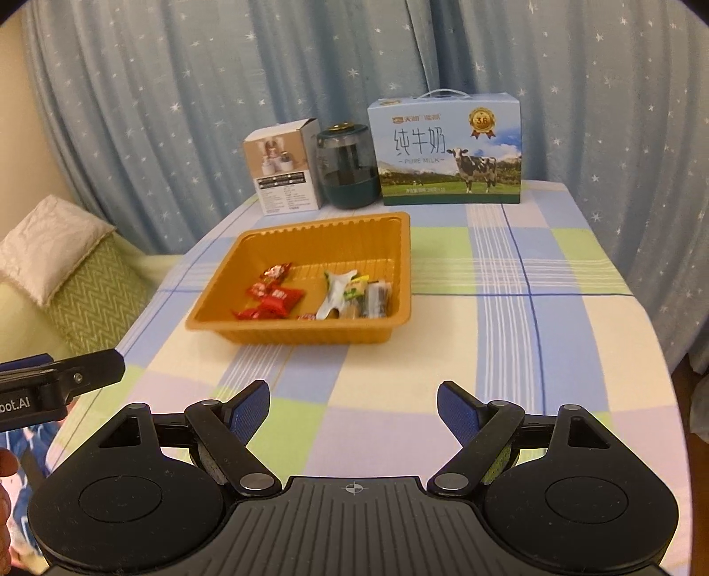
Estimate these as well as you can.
For the point at (400,437) versus the point at (186,288), closer to the camera is the point at (400,437).
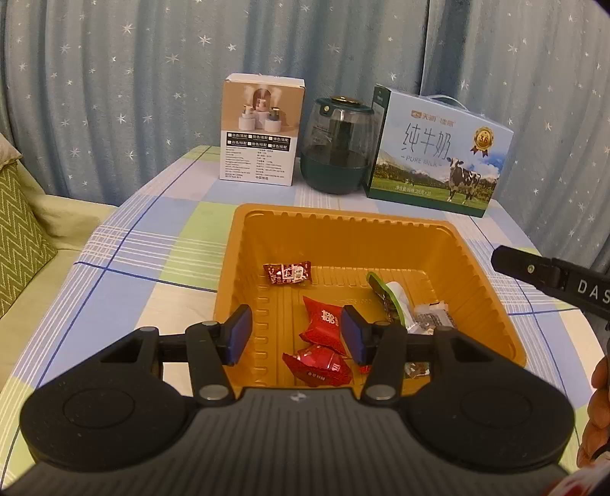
For the point at (279,18) versus the point at (168,307), closer to the camera is the point at (168,307).
